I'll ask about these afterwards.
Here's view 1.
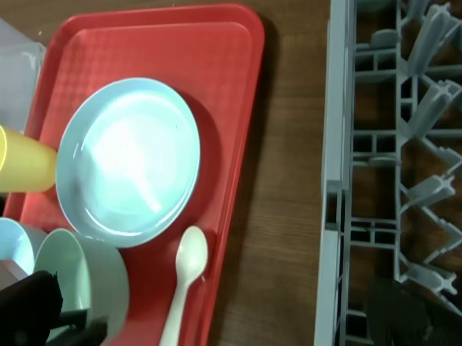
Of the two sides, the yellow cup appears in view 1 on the left.
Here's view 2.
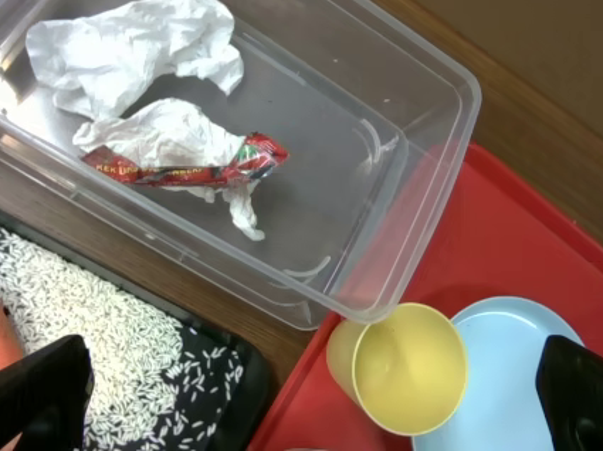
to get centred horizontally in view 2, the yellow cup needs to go left.
